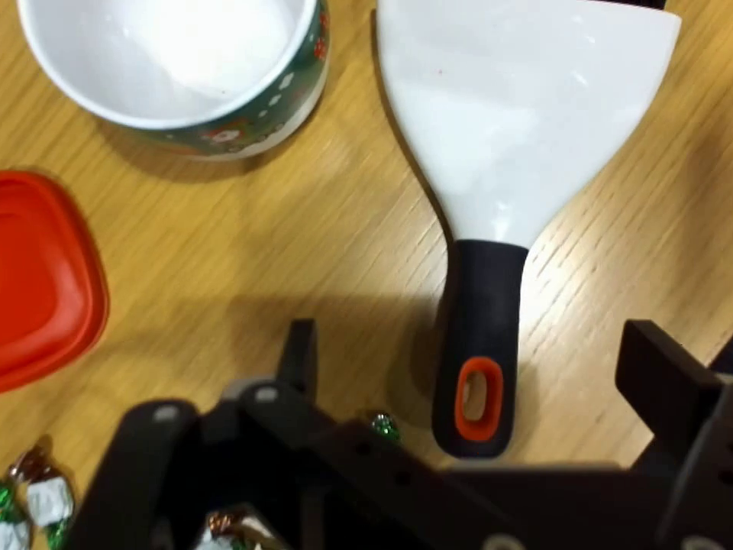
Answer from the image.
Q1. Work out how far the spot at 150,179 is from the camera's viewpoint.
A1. 306 mm

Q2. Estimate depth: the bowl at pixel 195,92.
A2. 295 mm

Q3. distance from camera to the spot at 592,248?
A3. 294 mm

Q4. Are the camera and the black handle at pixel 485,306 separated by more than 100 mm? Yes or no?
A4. Yes

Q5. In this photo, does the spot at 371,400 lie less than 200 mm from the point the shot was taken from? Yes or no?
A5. No

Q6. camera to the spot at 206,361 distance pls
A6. 300 mm

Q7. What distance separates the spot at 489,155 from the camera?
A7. 277 mm

